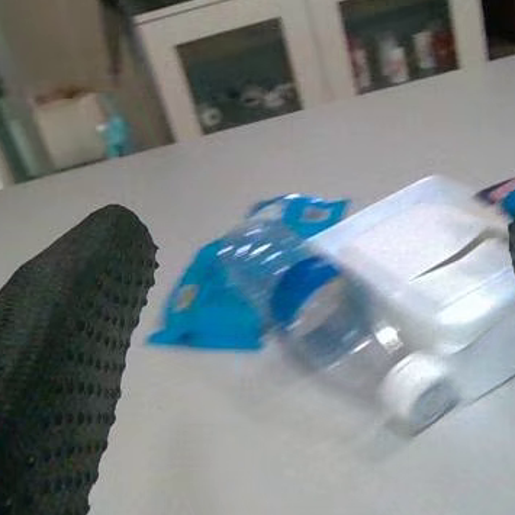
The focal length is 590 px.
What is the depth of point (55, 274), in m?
0.076
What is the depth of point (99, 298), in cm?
7.9
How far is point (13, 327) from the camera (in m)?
0.067
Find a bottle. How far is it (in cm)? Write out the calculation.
Location: (325, 318)
Endpoints: (300, 361), (370, 291)
Span in the image = sqrt((370 - 300)^2 + (361 - 291)^2) = 99 px
Actual span: about 5.1 cm
Depth = focal length * actual span / span in the image = 590 * 5.1 / 99 = 30.4 cm
